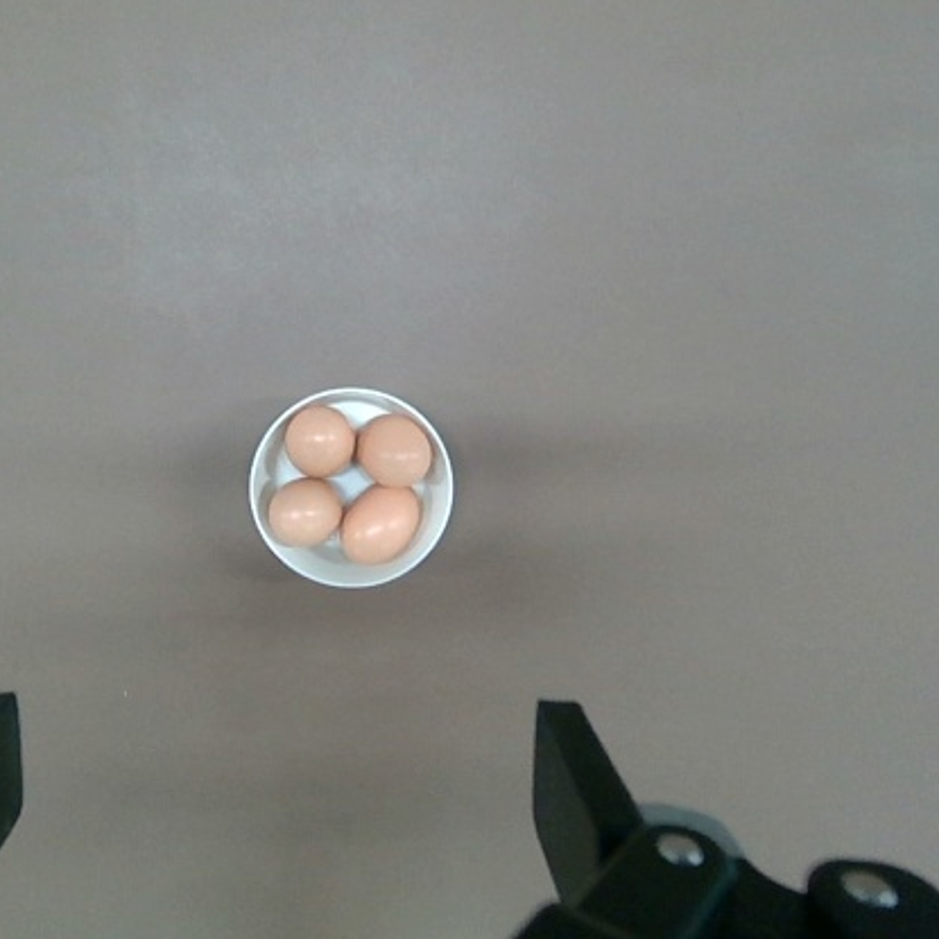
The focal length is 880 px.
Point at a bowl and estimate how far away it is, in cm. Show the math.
Position in the image: (320, 564)
Opposite edges: (250, 487), (451, 487)
Size in the image = 451 - 250 = 201 px
Real size ≈ 12.1 cm
Distance from the camera = focal length · real size / size in the image = 880 · 12.1 / 201 = 53.0 cm
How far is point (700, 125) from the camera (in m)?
0.54
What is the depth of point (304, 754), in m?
0.58
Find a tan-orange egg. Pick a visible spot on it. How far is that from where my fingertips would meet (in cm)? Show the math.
Where the fingertips would meet: pixel (285, 718), depth ≈ 16.4 cm
Tan-orange egg: pixel (320, 435), depth ≈ 50.8 cm
Ahead = object depth - fingertip depth = 50.8 - 16.4 = 34.4 cm
Right of the fingertips ≈ -0.2 cm
Down from the fingertips ≈ -3.9 cm
Straight-line distance = √(ahead² + right² + down²) = √(34.4² + (-0.2)² + (-3.9)²) = 34.6 cm
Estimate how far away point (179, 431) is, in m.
0.56
